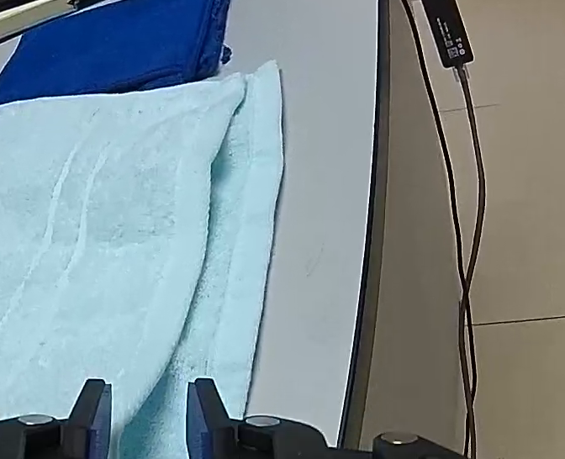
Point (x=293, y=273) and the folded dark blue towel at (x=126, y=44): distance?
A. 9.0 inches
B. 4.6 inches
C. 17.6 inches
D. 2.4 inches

A. 9.0 inches

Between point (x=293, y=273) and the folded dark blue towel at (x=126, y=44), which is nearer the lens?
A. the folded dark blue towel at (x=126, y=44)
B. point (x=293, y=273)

B. point (x=293, y=273)

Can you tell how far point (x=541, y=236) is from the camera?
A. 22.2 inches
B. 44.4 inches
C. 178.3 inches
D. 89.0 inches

B. 44.4 inches

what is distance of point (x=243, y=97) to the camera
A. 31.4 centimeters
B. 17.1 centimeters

A. 31.4 centimeters

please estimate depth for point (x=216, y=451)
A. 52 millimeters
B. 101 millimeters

B. 101 millimeters

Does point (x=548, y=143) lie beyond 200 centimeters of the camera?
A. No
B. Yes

A. No

